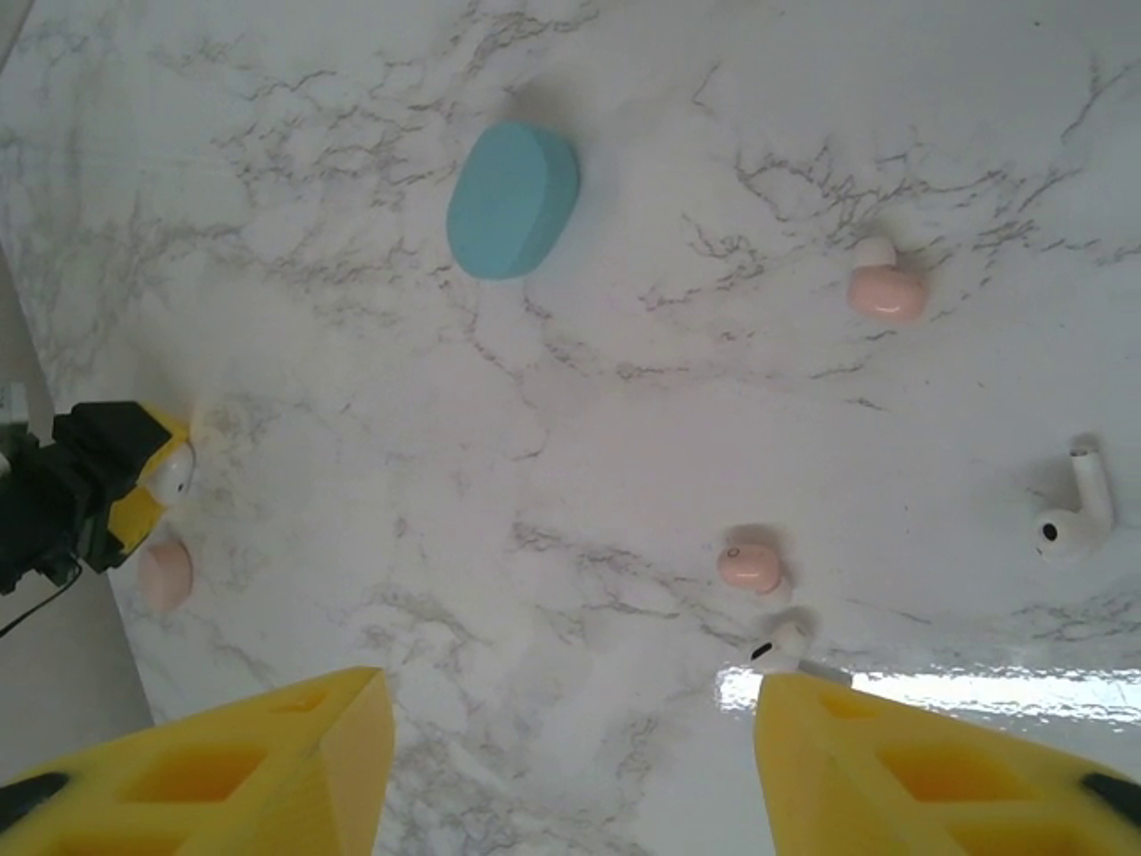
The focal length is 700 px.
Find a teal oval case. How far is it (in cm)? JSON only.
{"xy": [517, 188], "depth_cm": 24.9}
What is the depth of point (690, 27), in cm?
22.6
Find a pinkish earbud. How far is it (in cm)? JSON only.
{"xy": [751, 566], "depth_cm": 24.0}
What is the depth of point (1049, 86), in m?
0.175
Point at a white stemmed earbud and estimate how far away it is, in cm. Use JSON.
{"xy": [1067, 535], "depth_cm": 17.7}
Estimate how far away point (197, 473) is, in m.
0.502
